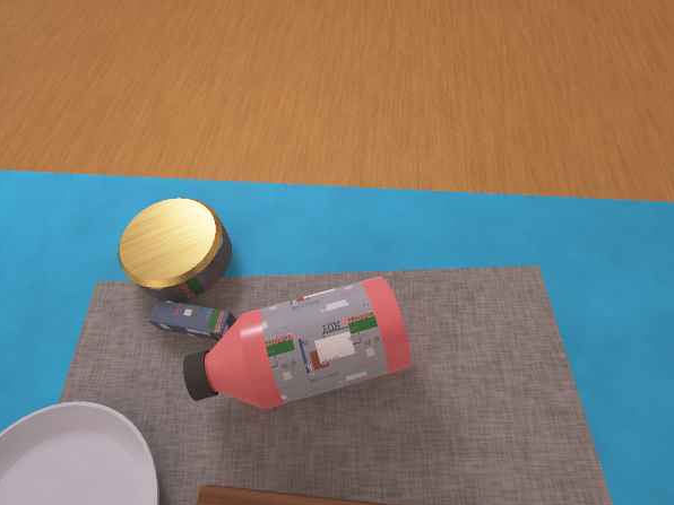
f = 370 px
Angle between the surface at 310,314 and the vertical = 74°
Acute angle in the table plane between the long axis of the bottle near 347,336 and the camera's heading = 79°
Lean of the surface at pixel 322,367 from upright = 44°
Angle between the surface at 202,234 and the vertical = 90°
